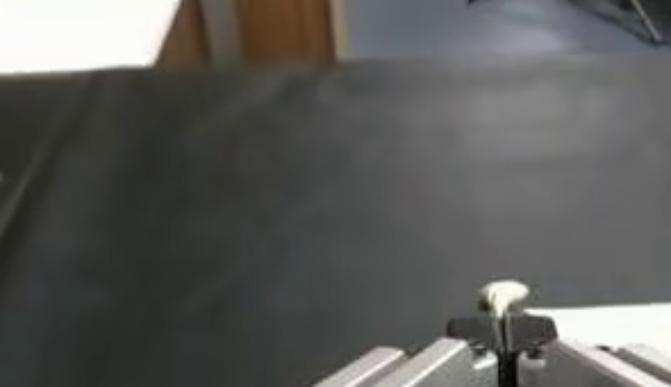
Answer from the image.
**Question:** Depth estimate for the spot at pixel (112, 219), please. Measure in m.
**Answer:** 0.408 meters

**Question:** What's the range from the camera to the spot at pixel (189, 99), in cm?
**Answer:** 49.3 centimeters

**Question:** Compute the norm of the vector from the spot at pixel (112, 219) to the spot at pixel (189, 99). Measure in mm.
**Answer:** 114 millimeters

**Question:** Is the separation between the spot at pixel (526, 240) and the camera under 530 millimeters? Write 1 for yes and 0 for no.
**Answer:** 1

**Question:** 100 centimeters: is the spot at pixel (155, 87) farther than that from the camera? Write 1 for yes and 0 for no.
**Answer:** 0

